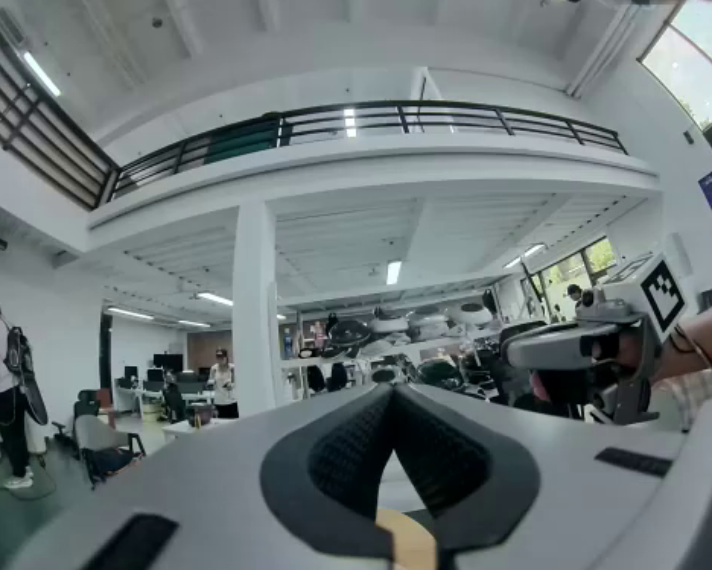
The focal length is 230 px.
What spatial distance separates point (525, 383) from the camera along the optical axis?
104.6 cm

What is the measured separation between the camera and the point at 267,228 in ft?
5.654

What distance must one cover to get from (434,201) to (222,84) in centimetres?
361.4

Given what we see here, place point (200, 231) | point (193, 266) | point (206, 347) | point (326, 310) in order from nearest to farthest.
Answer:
1. point (326, 310)
2. point (200, 231)
3. point (193, 266)
4. point (206, 347)

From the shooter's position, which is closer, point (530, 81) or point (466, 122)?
point (466, 122)

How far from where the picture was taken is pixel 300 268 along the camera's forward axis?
12.238 ft

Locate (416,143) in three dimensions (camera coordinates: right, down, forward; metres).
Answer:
(0.460, -1.147, 1.618)

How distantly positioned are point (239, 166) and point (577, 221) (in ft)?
16.883

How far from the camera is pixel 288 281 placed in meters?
4.077

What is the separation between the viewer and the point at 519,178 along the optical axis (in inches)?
62.53

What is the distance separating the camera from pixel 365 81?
341.1cm

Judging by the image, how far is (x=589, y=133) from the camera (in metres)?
1.888

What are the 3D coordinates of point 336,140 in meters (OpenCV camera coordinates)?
(-0.182, -1.165, 1.676)

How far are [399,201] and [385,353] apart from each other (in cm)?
159.2

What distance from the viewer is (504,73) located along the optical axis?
7.683 feet

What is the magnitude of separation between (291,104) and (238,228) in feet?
12.402

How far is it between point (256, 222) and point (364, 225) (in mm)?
1384

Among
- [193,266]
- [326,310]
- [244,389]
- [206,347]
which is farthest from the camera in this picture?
[206,347]

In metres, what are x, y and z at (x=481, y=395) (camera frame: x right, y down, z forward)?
(0.791, 0.740, 1.287)

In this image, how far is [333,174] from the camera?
1.705 meters

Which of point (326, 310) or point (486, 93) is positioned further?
point (486, 93)

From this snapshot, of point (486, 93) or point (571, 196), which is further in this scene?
point (486, 93)

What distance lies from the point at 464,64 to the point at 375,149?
2779 mm
